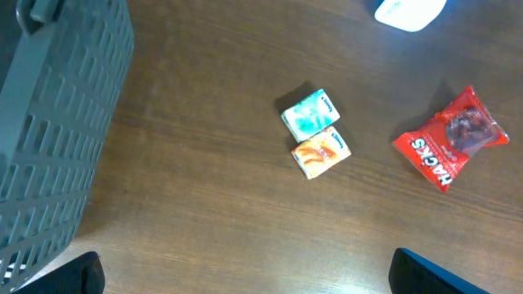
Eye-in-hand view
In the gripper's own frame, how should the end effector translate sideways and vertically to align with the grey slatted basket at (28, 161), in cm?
Shift 17.1 cm left and 2.6 cm down.
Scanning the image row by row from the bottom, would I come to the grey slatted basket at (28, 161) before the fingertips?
No.
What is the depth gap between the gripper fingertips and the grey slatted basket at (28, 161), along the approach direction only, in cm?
13.1 cm forward.
